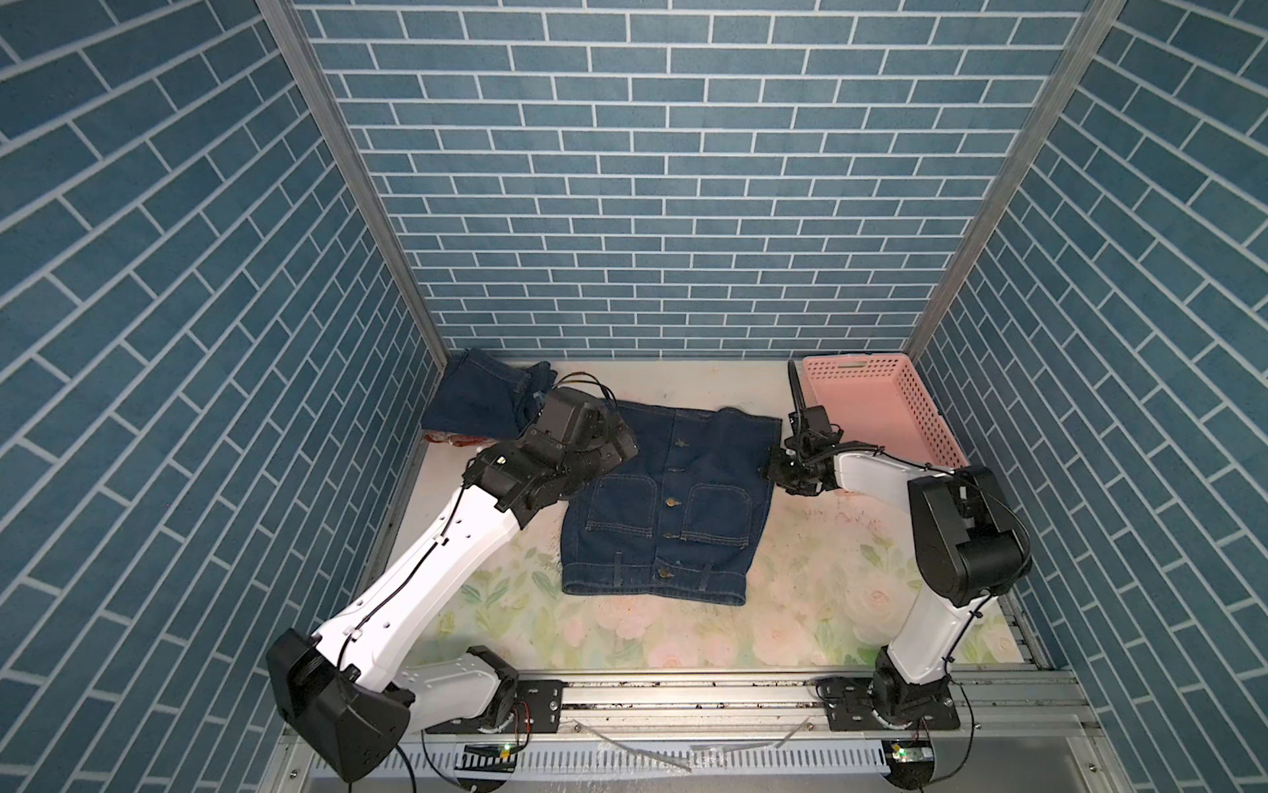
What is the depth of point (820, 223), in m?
0.991
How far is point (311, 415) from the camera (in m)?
0.793
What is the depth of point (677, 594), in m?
0.864
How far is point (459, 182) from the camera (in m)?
0.926
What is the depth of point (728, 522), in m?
0.945
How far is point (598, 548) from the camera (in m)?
0.911
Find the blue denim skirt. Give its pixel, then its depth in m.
(479, 395), 1.060 m
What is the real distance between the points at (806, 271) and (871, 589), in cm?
66.6
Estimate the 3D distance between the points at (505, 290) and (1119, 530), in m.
1.184
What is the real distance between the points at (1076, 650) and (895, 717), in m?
0.344
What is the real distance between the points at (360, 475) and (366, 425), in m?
0.098
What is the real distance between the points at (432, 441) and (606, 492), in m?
0.416
